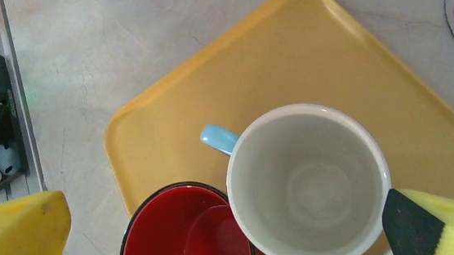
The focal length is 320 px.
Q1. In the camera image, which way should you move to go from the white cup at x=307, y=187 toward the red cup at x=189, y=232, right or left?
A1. Left.

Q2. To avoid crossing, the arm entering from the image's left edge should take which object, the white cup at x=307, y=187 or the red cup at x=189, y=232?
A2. The red cup.

